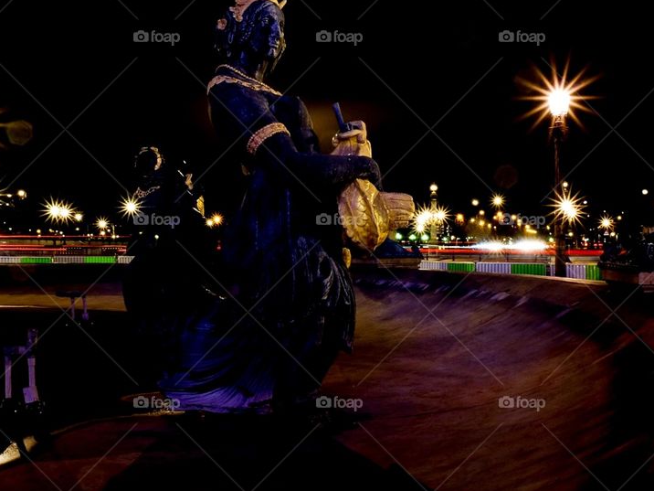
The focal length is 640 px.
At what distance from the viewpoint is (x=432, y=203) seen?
41.1 meters

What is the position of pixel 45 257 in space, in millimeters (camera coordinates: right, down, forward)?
(-14893, 629, 33618)

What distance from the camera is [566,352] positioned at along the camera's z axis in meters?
5.77

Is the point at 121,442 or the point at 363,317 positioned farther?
the point at 363,317

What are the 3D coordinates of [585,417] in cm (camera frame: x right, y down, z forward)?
(141, 94, 349)

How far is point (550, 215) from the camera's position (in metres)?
67.6

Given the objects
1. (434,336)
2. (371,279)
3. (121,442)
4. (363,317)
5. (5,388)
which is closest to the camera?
(121,442)

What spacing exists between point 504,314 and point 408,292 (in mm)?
4893

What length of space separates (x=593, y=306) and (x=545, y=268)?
10711 mm

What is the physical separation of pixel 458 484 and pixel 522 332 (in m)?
4.82

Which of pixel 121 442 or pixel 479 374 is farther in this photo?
pixel 479 374

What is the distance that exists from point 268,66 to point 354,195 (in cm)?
129

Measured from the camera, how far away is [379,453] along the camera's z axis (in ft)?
11.6

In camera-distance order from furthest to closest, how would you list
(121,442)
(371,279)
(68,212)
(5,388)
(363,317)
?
1. (68,212)
2. (371,279)
3. (363,317)
4. (5,388)
5. (121,442)

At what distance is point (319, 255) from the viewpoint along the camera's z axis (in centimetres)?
443

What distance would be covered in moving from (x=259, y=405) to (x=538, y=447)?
198cm

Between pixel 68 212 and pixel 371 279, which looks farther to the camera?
pixel 68 212

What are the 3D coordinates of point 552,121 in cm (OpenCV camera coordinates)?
(576, -318, 1643)

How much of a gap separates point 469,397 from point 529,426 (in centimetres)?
114

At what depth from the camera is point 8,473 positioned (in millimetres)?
3383

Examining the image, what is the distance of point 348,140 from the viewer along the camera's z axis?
4.43 meters

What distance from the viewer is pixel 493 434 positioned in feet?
12.1

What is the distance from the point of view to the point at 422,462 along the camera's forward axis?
3358 millimetres
